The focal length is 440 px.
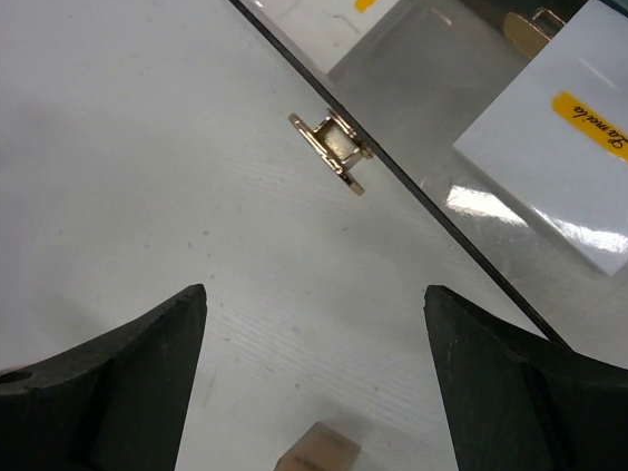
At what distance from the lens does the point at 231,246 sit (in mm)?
304

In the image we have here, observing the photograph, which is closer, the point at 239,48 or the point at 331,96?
the point at 331,96

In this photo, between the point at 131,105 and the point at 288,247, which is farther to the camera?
the point at 131,105

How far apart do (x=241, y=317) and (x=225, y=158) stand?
11.3 centimetres

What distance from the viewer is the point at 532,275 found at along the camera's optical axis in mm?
245

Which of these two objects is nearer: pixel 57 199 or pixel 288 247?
pixel 288 247

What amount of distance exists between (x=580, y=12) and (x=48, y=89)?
0.391 metres

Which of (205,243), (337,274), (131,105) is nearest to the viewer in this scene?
(337,274)

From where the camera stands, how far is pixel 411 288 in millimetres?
265

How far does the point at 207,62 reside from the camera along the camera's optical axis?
12.86 inches

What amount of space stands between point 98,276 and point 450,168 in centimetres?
26.7

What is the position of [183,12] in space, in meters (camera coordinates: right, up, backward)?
(-0.102, 0.174, -0.339)

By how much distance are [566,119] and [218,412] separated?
26.1cm

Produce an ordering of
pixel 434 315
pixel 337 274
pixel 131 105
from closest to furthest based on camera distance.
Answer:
pixel 434 315
pixel 337 274
pixel 131 105

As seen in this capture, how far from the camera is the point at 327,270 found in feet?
0.923

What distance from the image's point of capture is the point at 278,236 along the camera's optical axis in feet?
0.965

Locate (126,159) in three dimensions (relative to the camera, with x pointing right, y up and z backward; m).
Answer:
(-0.145, 0.059, -0.339)

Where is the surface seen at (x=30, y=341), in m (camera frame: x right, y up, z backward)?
(-0.225, -0.084, -0.347)

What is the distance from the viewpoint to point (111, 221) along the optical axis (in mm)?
337

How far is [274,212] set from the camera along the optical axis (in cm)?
29.7

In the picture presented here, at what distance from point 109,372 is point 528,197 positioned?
0.148 meters

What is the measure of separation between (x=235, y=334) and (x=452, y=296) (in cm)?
19.9

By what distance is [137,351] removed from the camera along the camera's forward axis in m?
0.094
